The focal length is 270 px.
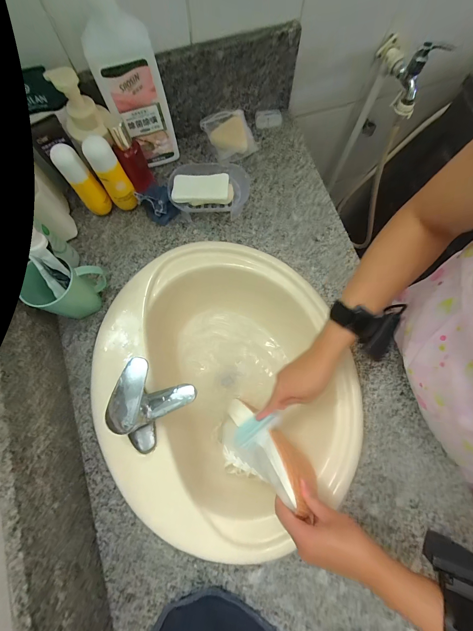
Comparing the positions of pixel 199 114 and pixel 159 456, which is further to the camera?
pixel 199 114

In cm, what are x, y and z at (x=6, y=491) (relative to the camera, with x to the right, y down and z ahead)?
(-26.6, 20.3, 31.7)

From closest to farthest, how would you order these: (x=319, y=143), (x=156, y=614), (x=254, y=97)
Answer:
(x=156, y=614), (x=254, y=97), (x=319, y=143)

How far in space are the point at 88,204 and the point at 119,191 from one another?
70 mm

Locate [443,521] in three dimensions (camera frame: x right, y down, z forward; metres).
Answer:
(0.331, 0.329, 0.439)

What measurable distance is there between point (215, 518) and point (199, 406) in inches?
7.50

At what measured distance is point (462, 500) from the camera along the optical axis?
438 millimetres

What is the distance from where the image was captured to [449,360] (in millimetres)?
340

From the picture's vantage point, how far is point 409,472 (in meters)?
0.455

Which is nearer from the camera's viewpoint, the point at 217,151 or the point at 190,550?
the point at 190,550

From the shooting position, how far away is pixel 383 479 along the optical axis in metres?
0.453

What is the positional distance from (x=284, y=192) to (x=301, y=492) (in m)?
0.541

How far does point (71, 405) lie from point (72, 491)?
0.132m

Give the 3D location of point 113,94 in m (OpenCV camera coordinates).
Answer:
(-0.196, -0.351, 0.437)

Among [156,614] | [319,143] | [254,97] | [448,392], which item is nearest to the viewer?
[448,392]

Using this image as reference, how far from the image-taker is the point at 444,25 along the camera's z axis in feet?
2.273

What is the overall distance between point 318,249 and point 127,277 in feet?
1.250

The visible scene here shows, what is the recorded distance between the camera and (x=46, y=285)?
0.445m

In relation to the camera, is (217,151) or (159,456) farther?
(217,151)

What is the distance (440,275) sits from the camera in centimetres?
42.2

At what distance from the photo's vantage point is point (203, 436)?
1.774 feet

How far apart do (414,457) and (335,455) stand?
5.22 inches
